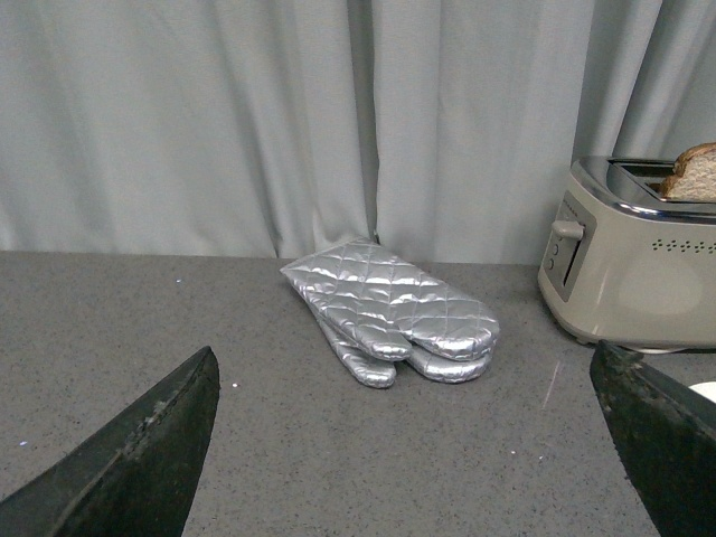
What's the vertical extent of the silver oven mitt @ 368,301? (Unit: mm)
Its top is 50mm up.

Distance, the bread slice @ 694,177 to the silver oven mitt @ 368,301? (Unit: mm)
The distance is about 369mm.

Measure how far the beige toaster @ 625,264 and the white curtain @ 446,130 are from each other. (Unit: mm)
Estimated: 271mm.

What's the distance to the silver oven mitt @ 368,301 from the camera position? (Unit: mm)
Approximately 549mm.

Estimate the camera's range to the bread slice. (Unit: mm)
452mm or so.

